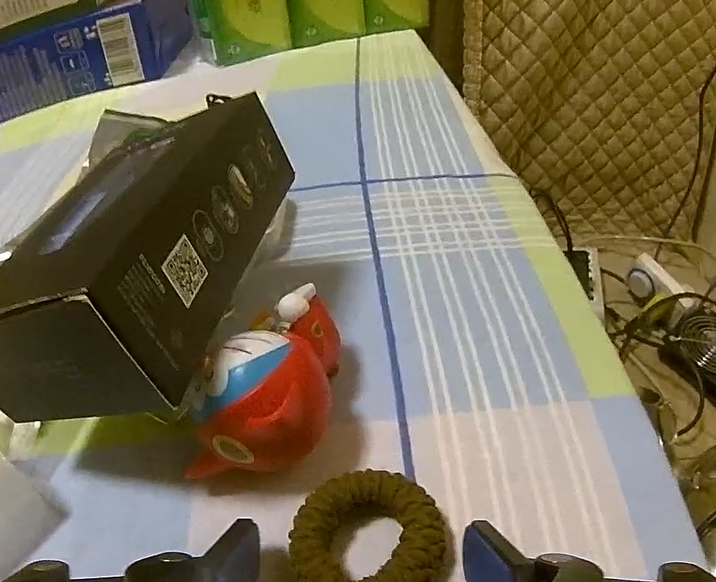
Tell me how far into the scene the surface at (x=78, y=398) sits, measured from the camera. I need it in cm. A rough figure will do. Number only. 15
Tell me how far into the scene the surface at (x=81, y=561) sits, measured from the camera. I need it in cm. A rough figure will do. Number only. 16
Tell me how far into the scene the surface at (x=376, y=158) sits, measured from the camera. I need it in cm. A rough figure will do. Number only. 36
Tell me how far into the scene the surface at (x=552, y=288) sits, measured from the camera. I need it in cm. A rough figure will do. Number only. 25
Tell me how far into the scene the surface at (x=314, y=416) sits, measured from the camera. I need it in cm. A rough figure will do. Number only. 17
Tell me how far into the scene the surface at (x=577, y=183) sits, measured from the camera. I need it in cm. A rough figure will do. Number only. 77
